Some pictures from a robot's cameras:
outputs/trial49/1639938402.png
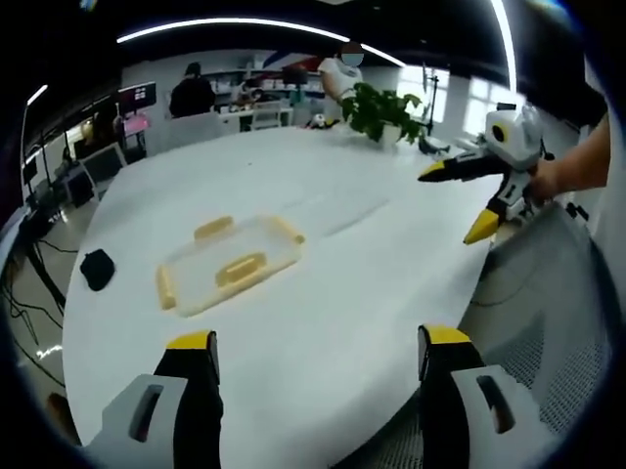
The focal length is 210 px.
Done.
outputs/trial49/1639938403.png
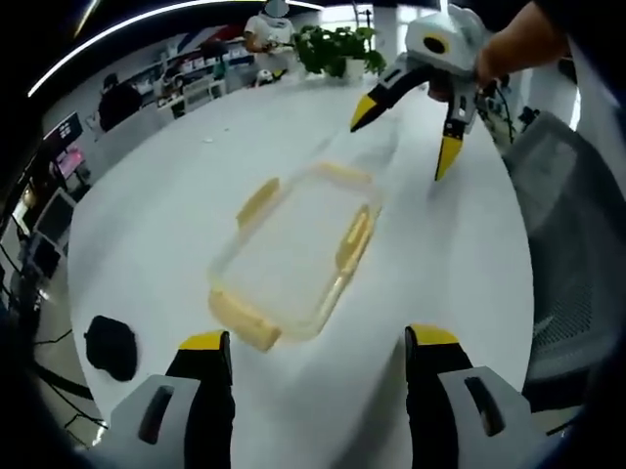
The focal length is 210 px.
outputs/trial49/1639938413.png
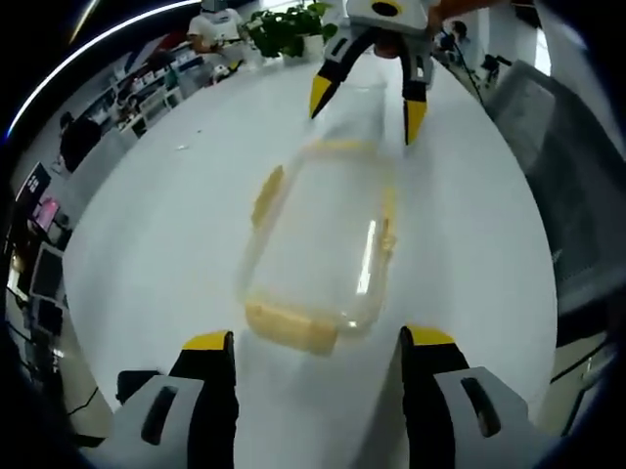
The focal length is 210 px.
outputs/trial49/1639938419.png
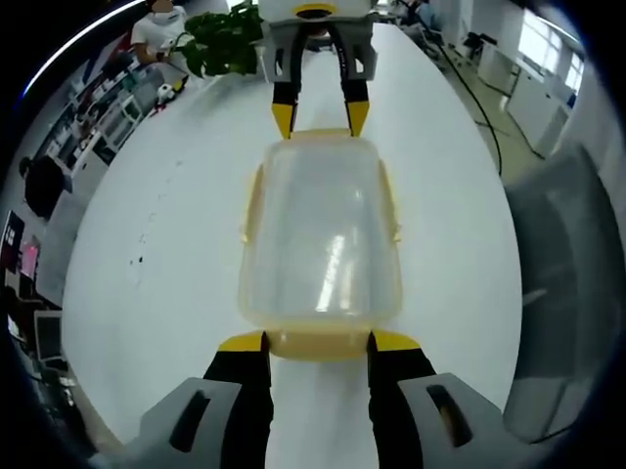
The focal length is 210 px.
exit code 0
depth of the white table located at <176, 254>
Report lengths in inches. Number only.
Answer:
10.0
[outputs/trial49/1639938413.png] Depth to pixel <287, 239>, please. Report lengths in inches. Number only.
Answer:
6.7
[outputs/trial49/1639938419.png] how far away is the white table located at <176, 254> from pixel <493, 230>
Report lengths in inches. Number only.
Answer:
17.8
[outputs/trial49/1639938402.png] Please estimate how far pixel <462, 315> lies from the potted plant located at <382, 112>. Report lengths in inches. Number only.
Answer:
30.1
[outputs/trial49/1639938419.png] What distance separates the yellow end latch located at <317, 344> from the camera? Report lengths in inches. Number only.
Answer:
4.3
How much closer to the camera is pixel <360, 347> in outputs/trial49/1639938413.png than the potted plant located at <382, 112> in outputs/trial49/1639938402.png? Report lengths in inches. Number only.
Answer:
22.4
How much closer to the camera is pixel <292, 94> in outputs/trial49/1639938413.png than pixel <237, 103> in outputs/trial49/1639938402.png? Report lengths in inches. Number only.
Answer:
128.0
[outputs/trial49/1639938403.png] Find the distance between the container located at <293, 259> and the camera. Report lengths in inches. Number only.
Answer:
6.8
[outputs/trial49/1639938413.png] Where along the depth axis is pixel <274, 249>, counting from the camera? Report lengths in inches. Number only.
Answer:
6.6
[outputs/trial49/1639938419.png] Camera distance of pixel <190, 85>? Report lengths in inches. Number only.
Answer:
22.7
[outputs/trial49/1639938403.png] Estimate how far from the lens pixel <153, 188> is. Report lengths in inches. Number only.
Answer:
11.2
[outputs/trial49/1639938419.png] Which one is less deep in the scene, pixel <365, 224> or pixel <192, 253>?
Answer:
pixel <365, 224>
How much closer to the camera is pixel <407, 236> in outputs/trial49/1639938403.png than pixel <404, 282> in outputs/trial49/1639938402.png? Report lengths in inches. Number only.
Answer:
2.3
